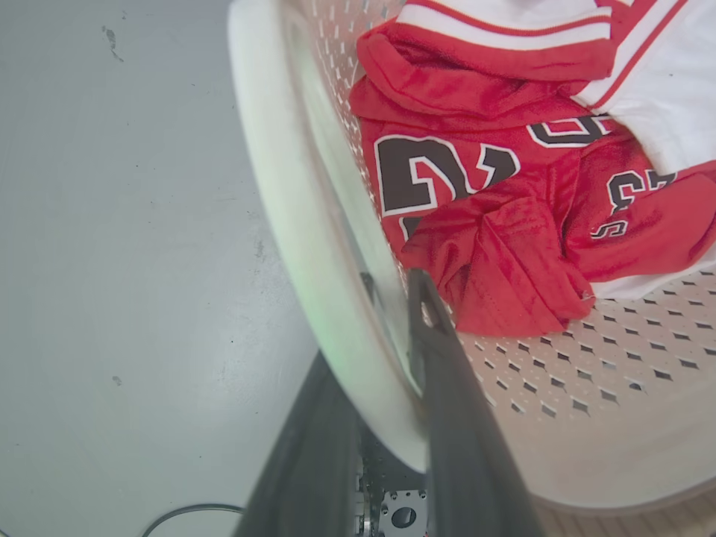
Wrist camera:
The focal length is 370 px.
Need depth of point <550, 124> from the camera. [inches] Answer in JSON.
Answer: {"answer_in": 8.0}
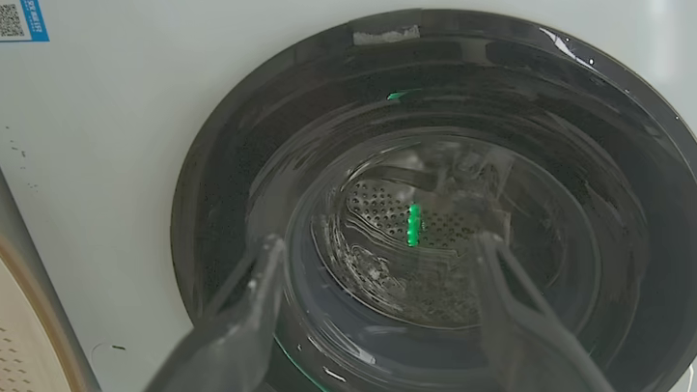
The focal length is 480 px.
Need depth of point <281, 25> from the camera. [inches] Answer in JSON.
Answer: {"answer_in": 14.8}
